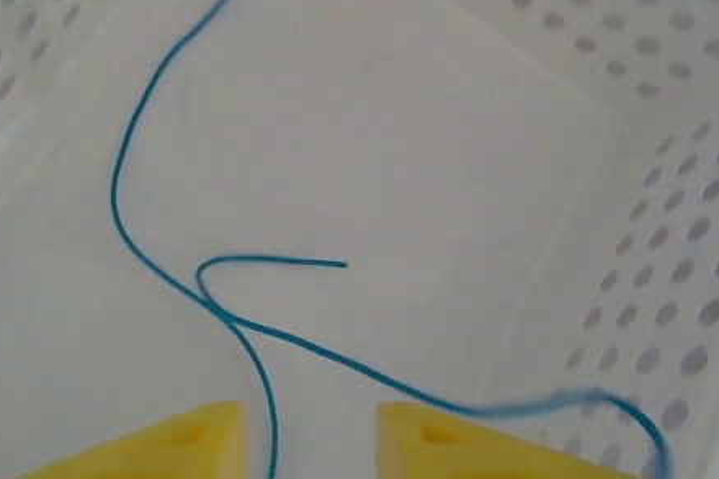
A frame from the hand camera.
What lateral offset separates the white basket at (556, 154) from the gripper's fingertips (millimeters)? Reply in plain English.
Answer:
Close to 96 mm right.
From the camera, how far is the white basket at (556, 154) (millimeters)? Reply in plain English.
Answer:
Estimated at 246 mm.
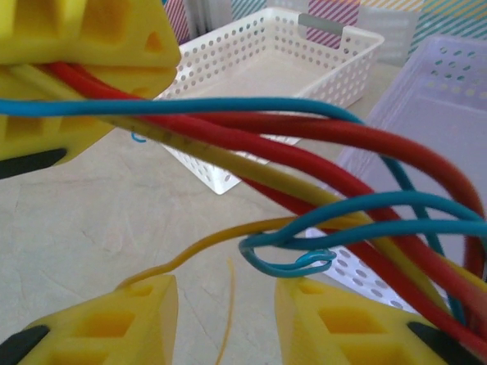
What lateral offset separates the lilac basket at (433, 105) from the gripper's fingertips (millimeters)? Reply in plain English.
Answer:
Close to 277 mm right.
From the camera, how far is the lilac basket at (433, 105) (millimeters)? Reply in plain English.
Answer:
Estimated at 420 mm.
